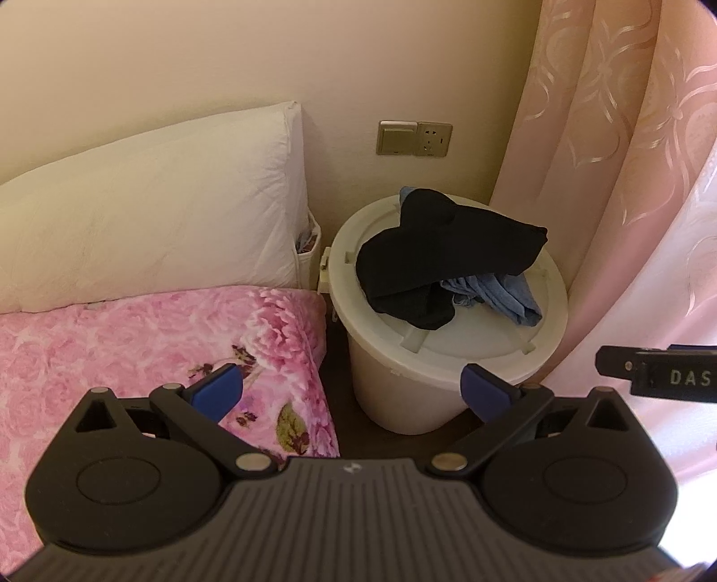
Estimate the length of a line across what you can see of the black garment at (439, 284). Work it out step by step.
Real span ≈ 21.2 cm
Edge pixels: (424, 329), (466, 206)
Apparent span = sqrt((466 - 424)^2 + (329 - 206)^2) = 130 px
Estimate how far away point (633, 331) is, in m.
0.372
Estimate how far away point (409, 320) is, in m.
0.516
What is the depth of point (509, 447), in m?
0.064
